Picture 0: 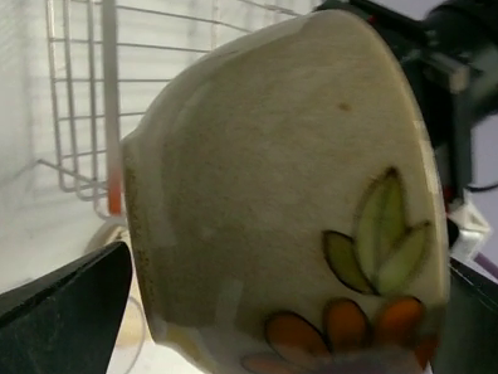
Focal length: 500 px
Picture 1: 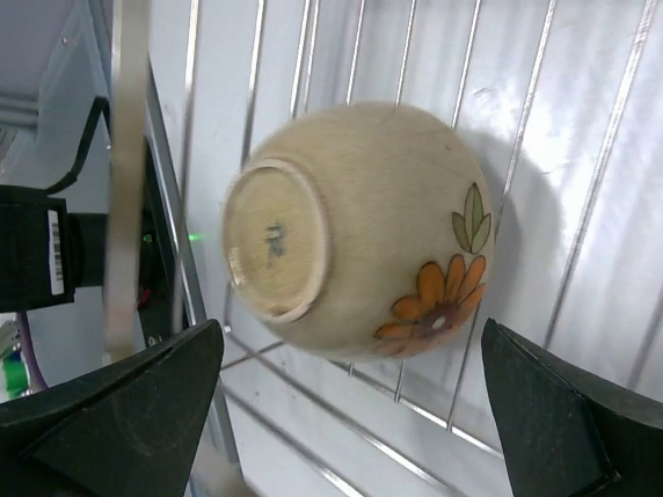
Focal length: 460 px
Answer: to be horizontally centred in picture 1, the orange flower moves left.
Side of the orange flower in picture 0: right.
